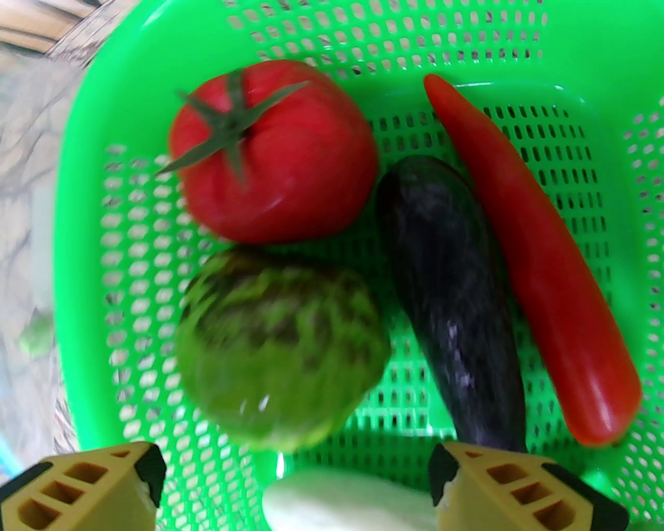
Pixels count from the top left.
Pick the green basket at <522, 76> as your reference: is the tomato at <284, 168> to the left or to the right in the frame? Left.
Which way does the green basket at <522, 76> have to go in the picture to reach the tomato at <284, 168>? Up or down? Down.
